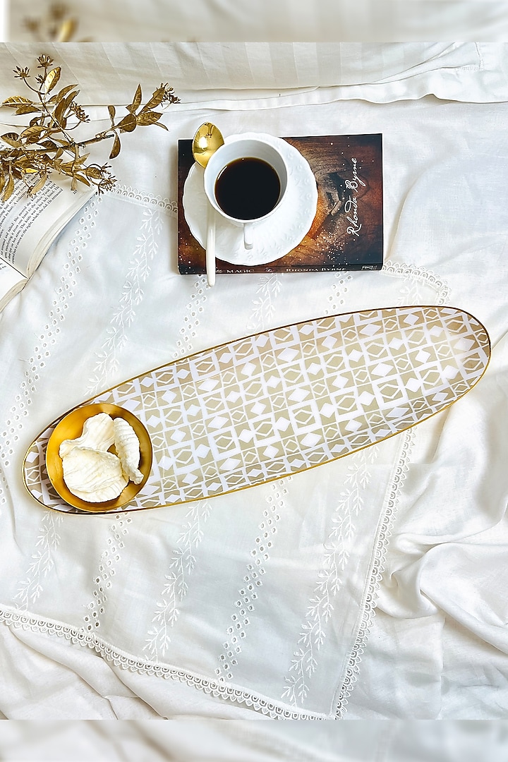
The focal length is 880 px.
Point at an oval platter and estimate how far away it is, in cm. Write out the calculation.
Position in the image: (286, 401)
Opposite edges: (27, 481), (487, 336)
Apparent span = √((487 - 27)² + (481 - 336)²) = 482 px
Physical span ≈ 43.9 cm
Depth = focal length × physical span / apparent span = 880 × 43.9 / 482 = 80.1 cm
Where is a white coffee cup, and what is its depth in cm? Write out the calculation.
Position in the image: (240, 187)
Opposite edges: (245, 248), (250, 138)
Apparent span = √((250 - 245)² + (248 - 138)²) = 110 px
Physical span ≈ 9.7 cm
Depth = focal length × physical span / apparent span = 880 × 9.7 / 110 = 77.6 cm
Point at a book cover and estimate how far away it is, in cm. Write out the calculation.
Position in the image: (332, 219)
Opposite edges: (178, 248), (382, 191)
Apparent span = √((382 - 178)² + (248 - 191)²) = 212 px
Physical span ≈ 19.5 cm
Depth = focal length × physical span / apparent span = 880 × 19.5 / 212 = 80.9 cm
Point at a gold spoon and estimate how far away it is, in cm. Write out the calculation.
Position in the image: (202, 157)
Opposite edges: (205, 122), (212, 285)
Apparent span = √((212 - 205)² + (285 - 122)²) = 163 px
Physical span ≈ 14.8 cm
Depth = focal length × physical span / apparent span = 880 × 14.8 / 163 = 79.9 cm
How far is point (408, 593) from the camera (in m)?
0.75
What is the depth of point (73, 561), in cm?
80.4
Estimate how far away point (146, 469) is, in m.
0.79
